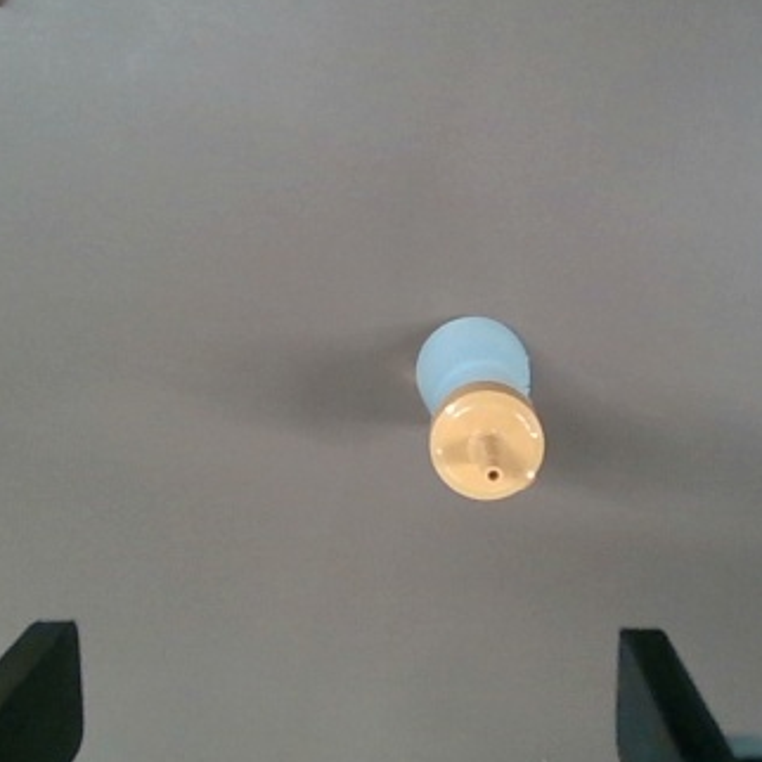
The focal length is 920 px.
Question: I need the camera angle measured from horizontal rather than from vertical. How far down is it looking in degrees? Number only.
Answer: 76

